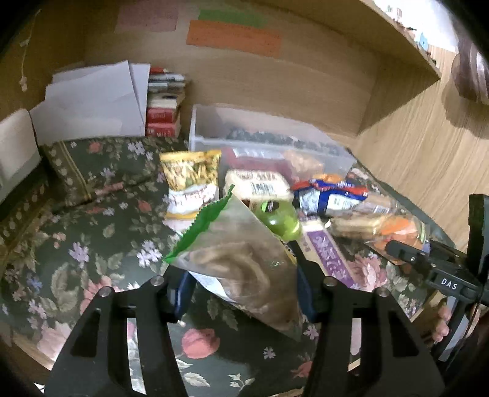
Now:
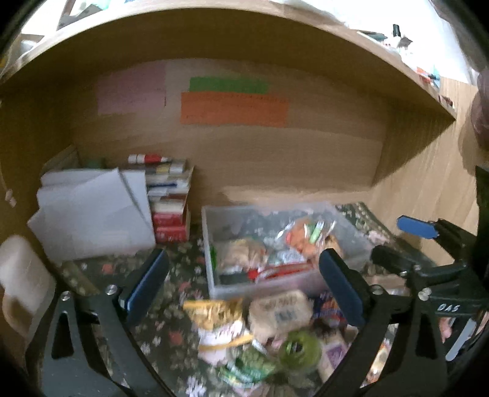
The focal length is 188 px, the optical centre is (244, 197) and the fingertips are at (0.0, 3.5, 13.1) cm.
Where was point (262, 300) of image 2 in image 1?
[240, 172]
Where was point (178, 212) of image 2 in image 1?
[170, 108]
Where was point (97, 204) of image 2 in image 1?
[101, 91]
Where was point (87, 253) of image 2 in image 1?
[79, 137]
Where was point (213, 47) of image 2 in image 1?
out of view
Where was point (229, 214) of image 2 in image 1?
[217, 119]
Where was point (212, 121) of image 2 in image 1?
[214, 45]
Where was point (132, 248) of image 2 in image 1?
[122, 135]
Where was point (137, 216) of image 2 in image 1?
[133, 104]
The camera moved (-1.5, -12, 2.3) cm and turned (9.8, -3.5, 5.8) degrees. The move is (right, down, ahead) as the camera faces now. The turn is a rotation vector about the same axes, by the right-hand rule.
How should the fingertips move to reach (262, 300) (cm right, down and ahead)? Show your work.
Match in image 1: (240, 172)
Lens distortion: too large to triangulate
Depth ≈ 20.6 cm
Right of the camera ≈ 2.3 cm
Down from the camera ≈ 12.7 cm
From the fingertips = (right, down, depth) - fingertips = (2.3, 12.7, 20.6) - (0.0, 3.5, 13.1) = (2.3, 9.2, 7.5) cm
Between the fingers? no
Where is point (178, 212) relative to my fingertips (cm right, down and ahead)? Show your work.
Match in image 1: (170, 108)
Lens distortion: too large to triangulate
Depth ≈ 29.6 cm
Right of the camera ≈ -10.9 cm
Down from the camera ≈ 2.5 cm
From the fingertips = (right, down, depth) - fingertips = (-10.9, 2.5, 29.6) - (0.0, 3.5, 13.1) = (-10.9, -1.0, 16.5) cm
Between the fingers? no
